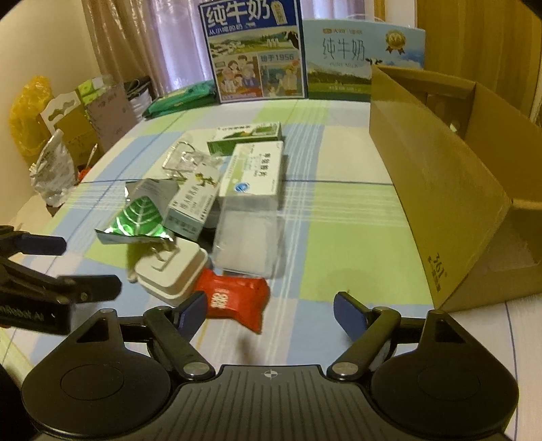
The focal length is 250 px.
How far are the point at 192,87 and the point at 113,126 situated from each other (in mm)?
801

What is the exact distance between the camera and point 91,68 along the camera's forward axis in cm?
125.5

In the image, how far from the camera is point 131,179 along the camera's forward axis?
401 mm

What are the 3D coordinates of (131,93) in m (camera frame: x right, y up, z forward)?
(-0.817, 0.833, 1.176)

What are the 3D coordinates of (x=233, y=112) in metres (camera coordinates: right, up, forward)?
(-0.083, 0.278, 0.530)

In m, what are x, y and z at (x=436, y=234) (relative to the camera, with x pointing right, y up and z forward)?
(0.145, 0.000, 0.189)

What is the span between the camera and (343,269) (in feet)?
0.77

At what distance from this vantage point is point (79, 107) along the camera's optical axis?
0.84m

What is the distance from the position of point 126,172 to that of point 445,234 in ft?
1.64

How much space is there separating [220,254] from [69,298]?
0.16m

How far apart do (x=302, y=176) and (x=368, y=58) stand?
356 millimetres

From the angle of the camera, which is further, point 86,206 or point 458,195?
point 86,206

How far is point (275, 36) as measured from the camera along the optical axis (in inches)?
16.92

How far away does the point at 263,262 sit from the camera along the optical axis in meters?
0.24

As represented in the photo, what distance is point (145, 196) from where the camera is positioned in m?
0.26

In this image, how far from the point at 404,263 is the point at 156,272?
0.788ft

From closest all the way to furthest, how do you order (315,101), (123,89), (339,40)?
(339,40) → (315,101) → (123,89)

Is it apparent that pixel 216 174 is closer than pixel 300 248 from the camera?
No

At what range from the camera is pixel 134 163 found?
441 millimetres

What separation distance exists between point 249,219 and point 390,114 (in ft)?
0.74

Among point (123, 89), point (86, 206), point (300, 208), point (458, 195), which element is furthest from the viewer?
point (123, 89)

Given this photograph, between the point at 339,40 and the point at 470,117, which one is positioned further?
the point at 339,40

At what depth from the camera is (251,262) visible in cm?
24.7
